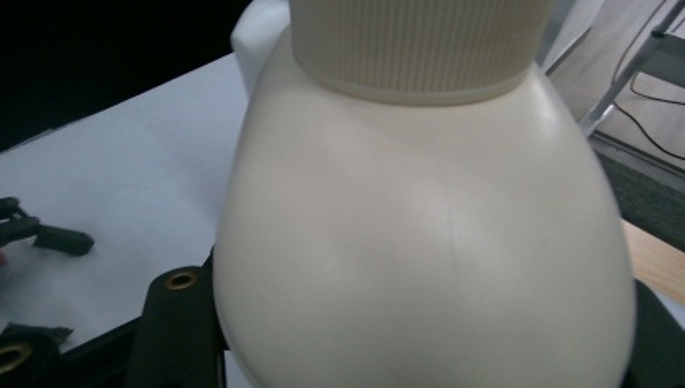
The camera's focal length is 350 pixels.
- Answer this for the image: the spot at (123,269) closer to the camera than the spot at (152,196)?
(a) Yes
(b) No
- (a)
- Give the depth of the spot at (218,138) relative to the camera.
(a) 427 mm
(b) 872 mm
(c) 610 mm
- (a)
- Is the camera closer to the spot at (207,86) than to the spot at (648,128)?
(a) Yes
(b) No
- (a)
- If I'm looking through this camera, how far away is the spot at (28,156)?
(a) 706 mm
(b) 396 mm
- (b)
